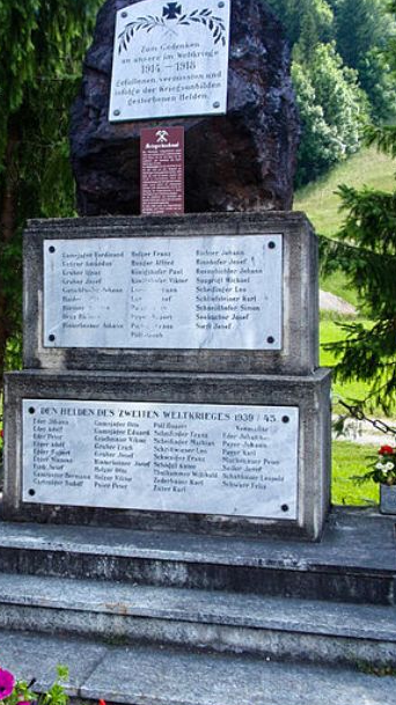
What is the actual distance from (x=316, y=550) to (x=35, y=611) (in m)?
1.29

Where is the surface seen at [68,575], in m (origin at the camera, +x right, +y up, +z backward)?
(-0.60, -1.04, -3.74)

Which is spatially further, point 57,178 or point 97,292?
point 57,178

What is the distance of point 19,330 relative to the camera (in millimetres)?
8567

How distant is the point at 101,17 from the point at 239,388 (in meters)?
2.41

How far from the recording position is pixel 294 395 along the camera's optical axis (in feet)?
12.6

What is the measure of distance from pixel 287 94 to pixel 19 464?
8.29 ft

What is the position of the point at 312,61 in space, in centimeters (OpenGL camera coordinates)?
(998, 2543, -6922)

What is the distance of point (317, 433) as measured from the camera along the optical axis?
387 centimetres

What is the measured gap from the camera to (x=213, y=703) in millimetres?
2802

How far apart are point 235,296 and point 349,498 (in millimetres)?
3346

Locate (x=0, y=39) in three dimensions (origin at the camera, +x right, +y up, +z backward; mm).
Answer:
(-1824, 2888, -7304)

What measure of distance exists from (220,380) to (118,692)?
1557mm

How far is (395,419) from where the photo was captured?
1295 cm

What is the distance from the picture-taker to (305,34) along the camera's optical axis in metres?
72.0

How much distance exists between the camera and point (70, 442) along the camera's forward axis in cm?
413

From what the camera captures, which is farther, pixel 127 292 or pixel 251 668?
pixel 127 292

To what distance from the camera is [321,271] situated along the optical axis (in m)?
6.52

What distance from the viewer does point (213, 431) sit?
3.93 meters

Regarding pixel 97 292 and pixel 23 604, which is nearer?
pixel 23 604

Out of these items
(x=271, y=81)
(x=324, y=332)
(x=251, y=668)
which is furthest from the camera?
(x=324, y=332)

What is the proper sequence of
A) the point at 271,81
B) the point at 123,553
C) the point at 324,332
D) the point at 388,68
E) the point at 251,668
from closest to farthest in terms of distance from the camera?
1. the point at 251,668
2. the point at 123,553
3. the point at 271,81
4. the point at 388,68
5. the point at 324,332

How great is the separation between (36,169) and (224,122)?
448 centimetres
